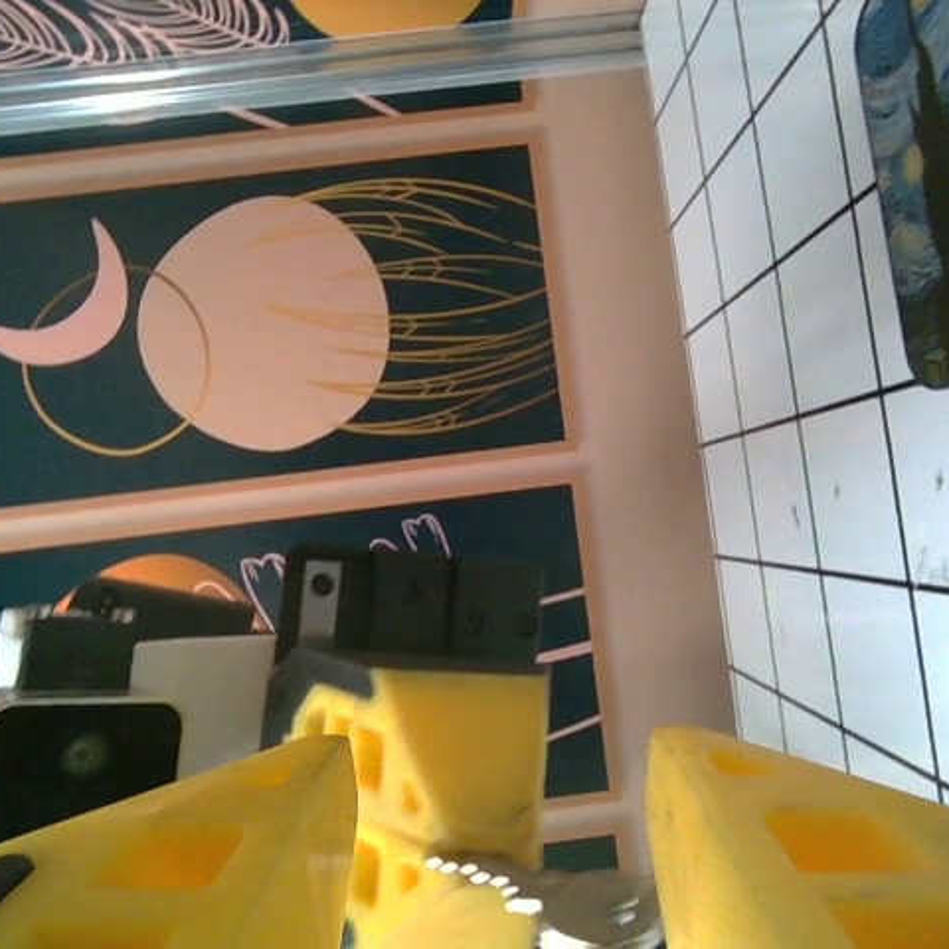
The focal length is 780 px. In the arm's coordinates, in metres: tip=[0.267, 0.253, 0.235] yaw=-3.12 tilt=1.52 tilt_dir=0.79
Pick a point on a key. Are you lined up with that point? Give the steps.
Key: at (596, 908)
Where the gripper would land if lowered straight down: right of the picture
Offset right in the picture ≈ 0.018 m, after correcting for the viewing angle (in raw pixels, the point is left of the landing spot)
Offset up in the picture ≈ -0.011 m
Picture right, in the arm's axes = (cos(yaw), sin(yaw)) = (cos(-3.12), sin(-3.12)) = (-1.000, -0.022)
Picture up, in the arm's axes = (-sin(yaw), cos(yaw)) = (0.022, -1.000)
Move = offset right × picture right + offset up × picture up = 0.018 × (-1.000, -0.022) + (-0.011) × (0.022, -1.000) = (-0.018, 0.011) m
Goal = tip + move = (0.267, 0.253) + (-0.018, 0.011) = (0.249, 0.264) m
Distance to move = √((-0.018)² + 0.011²) = 0.021 m
Lined up (within 0.02 m)? 0.021 ≥ 0.02, so no
